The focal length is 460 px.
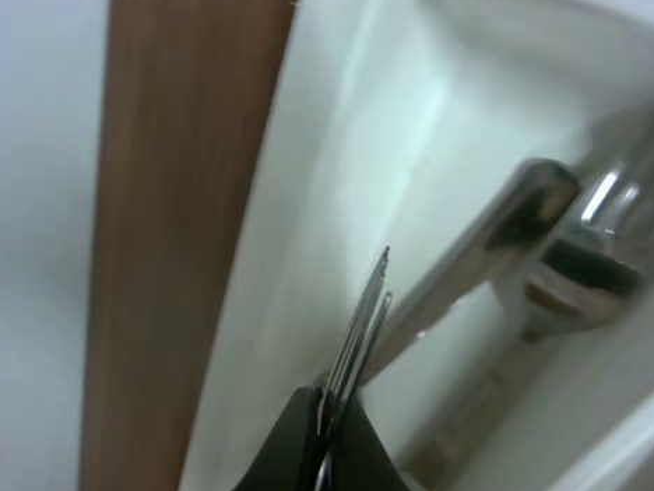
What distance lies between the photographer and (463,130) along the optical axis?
0.146 metres

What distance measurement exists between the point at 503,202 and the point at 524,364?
57mm

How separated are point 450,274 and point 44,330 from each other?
0.957ft

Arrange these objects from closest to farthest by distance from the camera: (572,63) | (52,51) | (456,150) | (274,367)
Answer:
(572,63)
(456,150)
(274,367)
(52,51)

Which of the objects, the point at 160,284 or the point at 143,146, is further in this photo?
the point at 160,284

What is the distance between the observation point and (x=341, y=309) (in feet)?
0.610

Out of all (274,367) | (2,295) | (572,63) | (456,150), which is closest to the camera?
(572,63)

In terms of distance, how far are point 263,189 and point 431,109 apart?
5.9 centimetres

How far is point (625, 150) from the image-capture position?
0.122 meters

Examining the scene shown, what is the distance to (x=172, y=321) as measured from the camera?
27.8 cm

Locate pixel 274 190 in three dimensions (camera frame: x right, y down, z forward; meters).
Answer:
(-0.015, -0.016, 0.134)

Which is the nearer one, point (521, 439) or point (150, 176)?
point (521, 439)

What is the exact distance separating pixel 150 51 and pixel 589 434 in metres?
0.236

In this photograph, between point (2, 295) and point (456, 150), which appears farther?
point (2, 295)

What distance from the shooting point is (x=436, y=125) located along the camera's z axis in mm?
148

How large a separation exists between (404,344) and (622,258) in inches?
3.29

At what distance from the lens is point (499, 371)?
0.162m

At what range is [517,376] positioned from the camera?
6.24 inches

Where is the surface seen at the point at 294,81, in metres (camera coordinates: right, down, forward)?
(-0.009, -0.042, 0.117)

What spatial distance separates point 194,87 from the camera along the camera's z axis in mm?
207

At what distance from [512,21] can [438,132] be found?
0.043 metres

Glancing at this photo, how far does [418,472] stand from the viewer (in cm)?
19.7

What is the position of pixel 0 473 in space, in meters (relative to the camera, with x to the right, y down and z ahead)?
(-0.269, 0.188, 0.366)
